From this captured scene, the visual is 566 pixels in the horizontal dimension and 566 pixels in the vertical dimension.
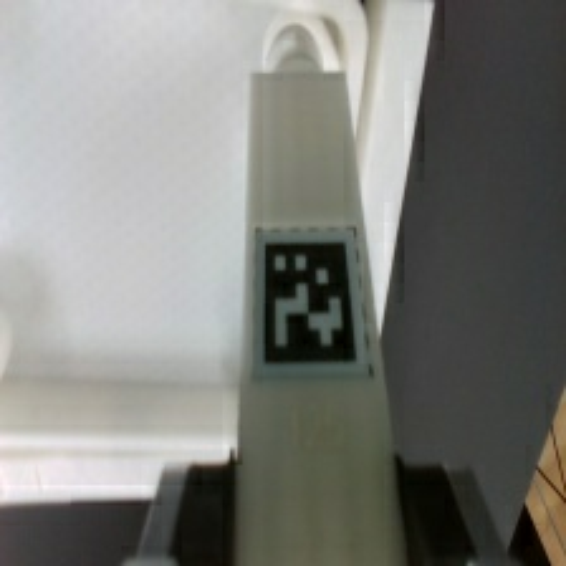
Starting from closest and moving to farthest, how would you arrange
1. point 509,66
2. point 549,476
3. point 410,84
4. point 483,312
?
1. point 410,84
2. point 509,66
3. point 483,312
4. point 549,476

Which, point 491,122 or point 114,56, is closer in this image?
point 114,56

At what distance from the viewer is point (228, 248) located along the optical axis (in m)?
0.223

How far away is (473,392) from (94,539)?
10.87 inches

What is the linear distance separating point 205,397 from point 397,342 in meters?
0.125

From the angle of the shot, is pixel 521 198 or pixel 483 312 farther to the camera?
pixel 483 312

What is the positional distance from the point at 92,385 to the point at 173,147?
10.1cm

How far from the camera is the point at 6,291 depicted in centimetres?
21.4

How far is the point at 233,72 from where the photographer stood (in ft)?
0.634

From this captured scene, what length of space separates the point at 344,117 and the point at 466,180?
0.152 meters

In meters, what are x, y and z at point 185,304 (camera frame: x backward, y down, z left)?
(-0.231, 0.008, 0.059)

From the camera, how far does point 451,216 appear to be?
0.774 ft

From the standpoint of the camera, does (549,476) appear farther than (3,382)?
Yes

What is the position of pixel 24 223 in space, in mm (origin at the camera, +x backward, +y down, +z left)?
(-204, -16, 134)

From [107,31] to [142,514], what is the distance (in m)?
0.189

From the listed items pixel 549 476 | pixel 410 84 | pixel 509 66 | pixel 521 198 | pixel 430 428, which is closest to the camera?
pixel 410 84

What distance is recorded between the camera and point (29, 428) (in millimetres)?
222

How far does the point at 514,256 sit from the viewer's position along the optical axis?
0.824ft

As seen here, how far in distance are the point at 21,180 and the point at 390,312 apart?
20.8cm

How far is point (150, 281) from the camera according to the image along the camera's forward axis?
0.223 metres

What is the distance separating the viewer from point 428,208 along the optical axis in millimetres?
232

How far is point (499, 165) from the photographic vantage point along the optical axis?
9.01 inches

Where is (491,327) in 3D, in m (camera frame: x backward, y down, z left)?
(-0.268, 0.018, -0.137)
